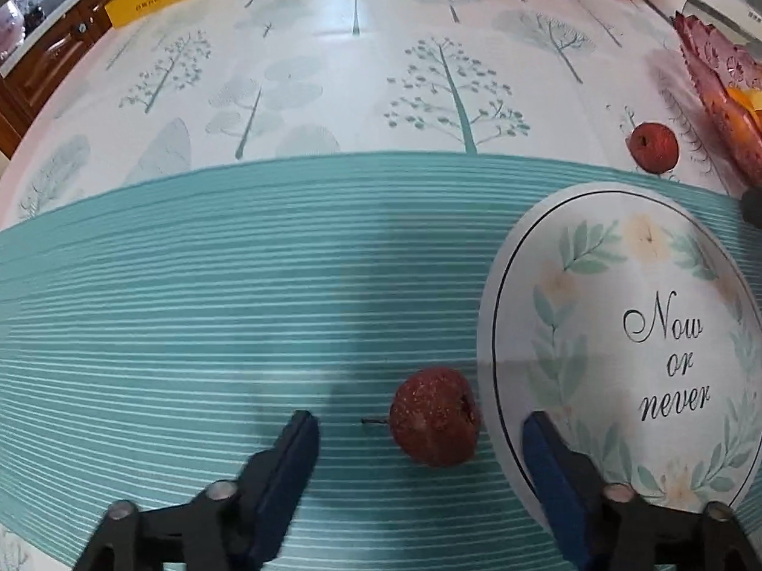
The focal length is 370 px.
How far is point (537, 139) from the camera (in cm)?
18.9
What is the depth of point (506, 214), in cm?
17.1
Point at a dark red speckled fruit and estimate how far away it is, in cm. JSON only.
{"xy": [435, 422], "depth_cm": 11.2}
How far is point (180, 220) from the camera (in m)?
0.16
